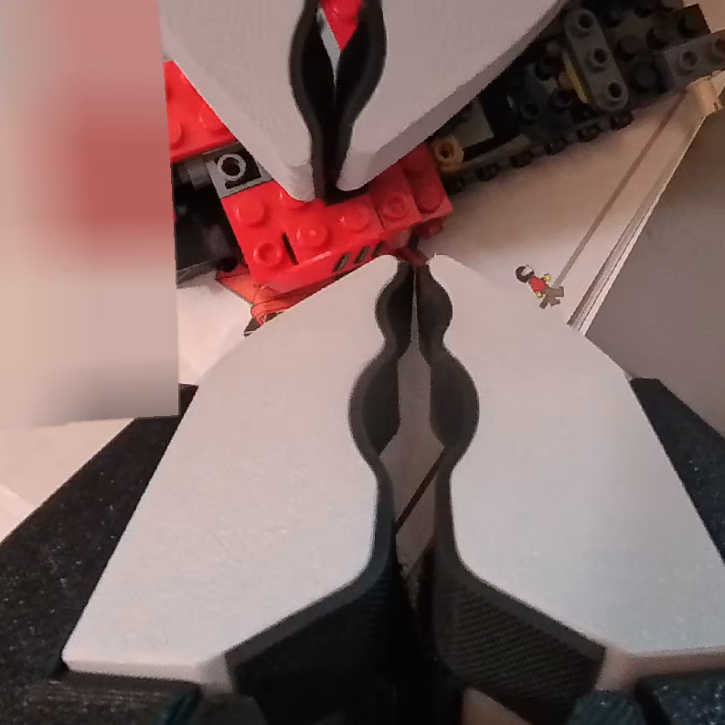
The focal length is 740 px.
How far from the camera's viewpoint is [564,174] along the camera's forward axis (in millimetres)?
157

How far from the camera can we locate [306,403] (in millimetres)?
94

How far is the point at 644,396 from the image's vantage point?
0.091 meters

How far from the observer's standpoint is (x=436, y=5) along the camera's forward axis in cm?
8.6

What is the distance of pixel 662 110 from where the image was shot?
161mm

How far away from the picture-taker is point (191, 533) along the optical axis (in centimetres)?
7.9

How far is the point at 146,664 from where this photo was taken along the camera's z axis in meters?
0.068

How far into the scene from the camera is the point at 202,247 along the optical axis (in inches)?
5.39

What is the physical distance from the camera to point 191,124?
12.7 centimetres
